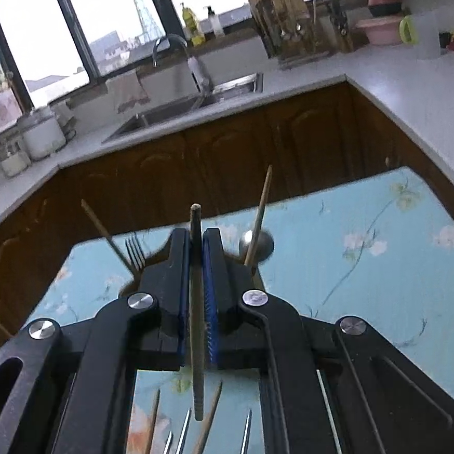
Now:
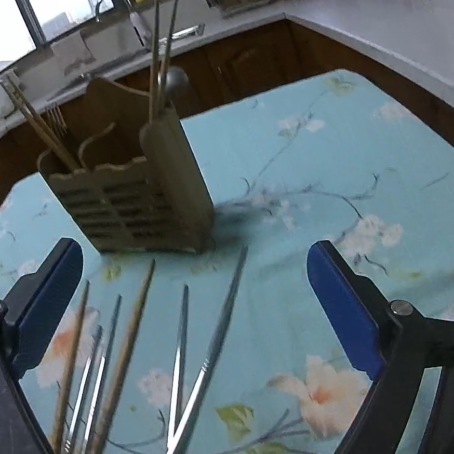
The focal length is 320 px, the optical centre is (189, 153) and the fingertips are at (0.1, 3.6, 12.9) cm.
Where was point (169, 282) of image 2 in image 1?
[234, 405]
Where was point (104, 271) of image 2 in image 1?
[174, 382]
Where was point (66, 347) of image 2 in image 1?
[140, 446]
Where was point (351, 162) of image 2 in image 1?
[406, 299]
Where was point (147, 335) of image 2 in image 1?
[214, 449]
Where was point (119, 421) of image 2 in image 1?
out of view
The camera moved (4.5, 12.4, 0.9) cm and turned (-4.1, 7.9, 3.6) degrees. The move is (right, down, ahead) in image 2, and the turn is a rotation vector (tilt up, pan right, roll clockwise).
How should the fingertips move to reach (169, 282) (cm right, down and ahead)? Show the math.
Same point in image 1: (234, 405)
Lens distortion: too large to triangulate
Depth ≈ 27.2 cm
Right of the camera ≈ -1.9 cm
Down from the camera ≈ 11.6 cm
From the fingertips = (right, down, depth) - fingertips = (-1.9, 11.6, 27.2) - (0.1, 3.6, 12.9) = (-2.0, 8.0, 14.3) cm
Is that point where the fingertips would close? no
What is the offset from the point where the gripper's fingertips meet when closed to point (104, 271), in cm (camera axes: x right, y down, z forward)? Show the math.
Same point in image 1: (174, 382)
Lens distortion: too large to triangulate
Depth ≈ 31.5 cm
Right of the camera ≈ -9.1 cm
Down from the camera ≈ 12.6 cm
From the fingertips = (right, down, depth) - fingertips = (-9.1, 12.6, 31.5) - (0.1, 3.6, 12.9) = (-9.2, 9.0, 18.6) cm
Is that point where the fingertips would close? no
